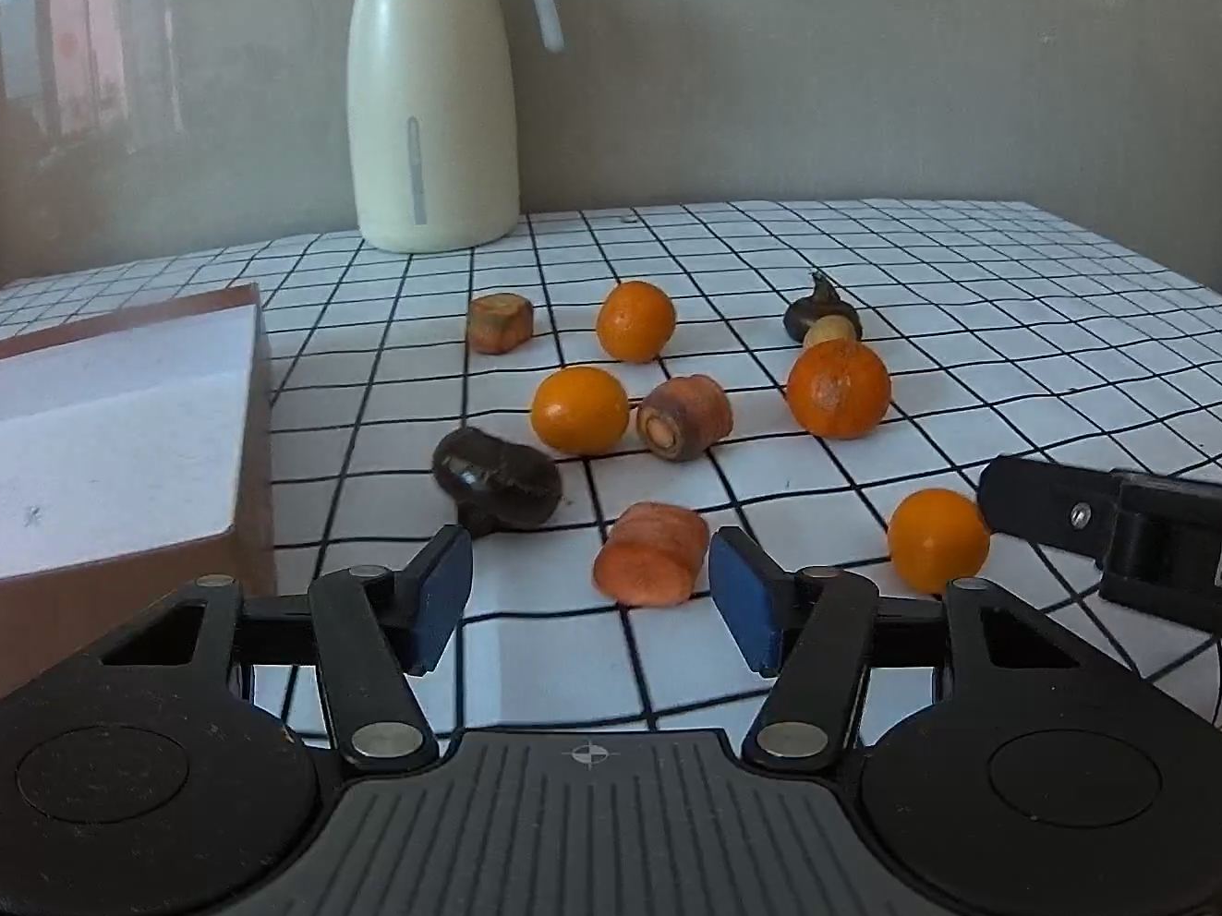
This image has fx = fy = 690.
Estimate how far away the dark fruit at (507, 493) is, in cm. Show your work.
True size ≈ 4.0 cm
Edges: (431, 466), (555, 510)
Size in pixels = √((555 − 431)² + (510 − 466)²) = 132 px
Depth = focal length × true size ÷ size in pixels = 690 × 4.0 ÷ 132 = 20.9 cm
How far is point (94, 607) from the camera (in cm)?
13.5
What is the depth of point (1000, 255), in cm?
47.6
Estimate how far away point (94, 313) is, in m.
0.422
